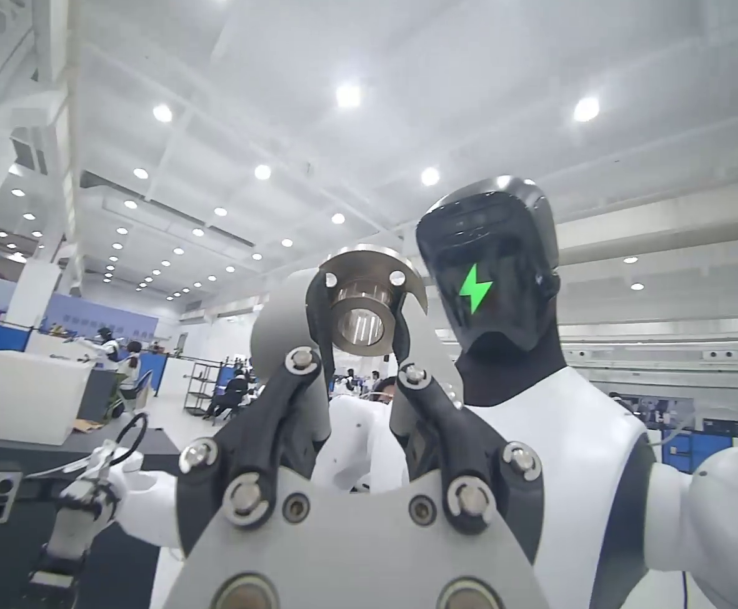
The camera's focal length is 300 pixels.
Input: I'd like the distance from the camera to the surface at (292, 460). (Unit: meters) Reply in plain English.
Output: That's 0.08 m.
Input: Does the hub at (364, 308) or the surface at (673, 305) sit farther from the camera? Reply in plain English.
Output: The surface at (673, 305), it's more distant.
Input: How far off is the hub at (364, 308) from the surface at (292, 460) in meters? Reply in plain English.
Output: Roughly 0.07 m.
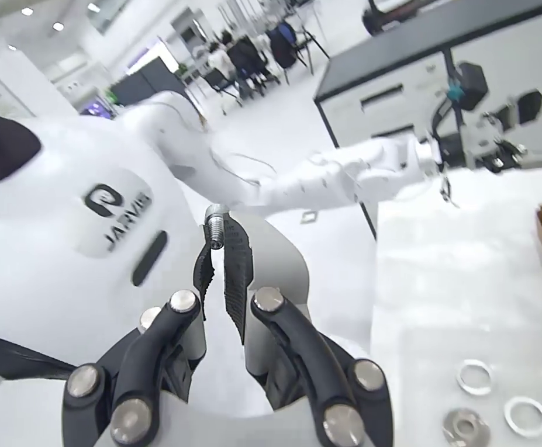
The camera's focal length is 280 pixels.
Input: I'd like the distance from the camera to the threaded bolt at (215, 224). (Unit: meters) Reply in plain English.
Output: That's 0.13 m.
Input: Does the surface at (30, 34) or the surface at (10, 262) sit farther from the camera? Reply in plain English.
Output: The surface at (30, 34), it's more distant.
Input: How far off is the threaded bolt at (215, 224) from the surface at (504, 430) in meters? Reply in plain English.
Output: Roughly 0.49 m.
